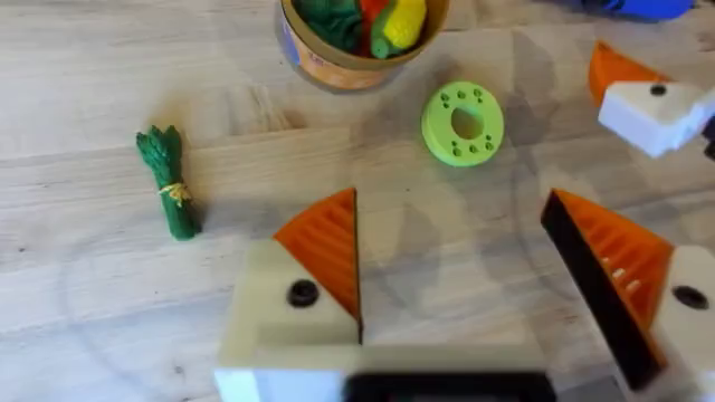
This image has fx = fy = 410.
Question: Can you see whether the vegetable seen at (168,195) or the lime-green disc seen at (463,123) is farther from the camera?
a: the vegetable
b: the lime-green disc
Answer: b

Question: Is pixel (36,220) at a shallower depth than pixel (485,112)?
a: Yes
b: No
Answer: a

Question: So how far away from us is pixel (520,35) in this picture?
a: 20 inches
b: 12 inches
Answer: a

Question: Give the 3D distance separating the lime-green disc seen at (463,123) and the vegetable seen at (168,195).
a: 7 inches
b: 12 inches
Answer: b

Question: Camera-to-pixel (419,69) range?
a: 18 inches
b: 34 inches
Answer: a

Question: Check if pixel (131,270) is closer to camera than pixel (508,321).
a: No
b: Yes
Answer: b

